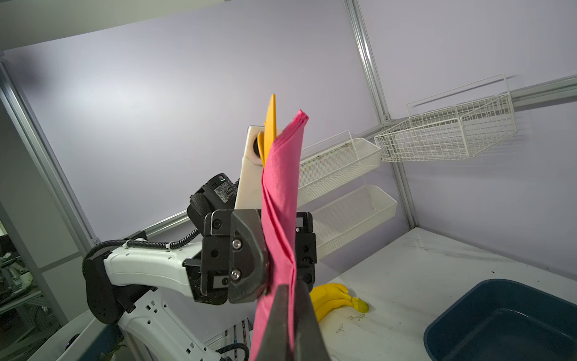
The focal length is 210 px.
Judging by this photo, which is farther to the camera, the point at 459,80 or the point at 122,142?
the point at 122,142

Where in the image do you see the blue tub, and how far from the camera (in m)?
(462,313), 0.441 m

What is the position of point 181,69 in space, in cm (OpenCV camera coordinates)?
(-32.3, -31.3, 63.0)

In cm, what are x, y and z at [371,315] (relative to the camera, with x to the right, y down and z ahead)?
(21.9, 33.2, 57.2)

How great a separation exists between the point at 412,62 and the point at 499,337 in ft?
2.16

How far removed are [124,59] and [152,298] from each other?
1.954ft

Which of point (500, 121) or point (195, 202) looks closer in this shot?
point (195, 202)

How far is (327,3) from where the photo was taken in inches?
28.85

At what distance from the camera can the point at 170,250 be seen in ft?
1.12

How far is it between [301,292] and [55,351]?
86.0 cm

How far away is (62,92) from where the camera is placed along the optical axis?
56.2 cm

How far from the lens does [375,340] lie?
0.51 m

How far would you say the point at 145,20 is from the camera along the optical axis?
597 millimetres

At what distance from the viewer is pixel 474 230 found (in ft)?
2.18

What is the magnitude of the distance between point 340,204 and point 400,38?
53.3cm

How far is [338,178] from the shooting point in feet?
2.11

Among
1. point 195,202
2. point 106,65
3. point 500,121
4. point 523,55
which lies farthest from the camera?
point 106,65

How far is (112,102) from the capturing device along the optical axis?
0.59 meters
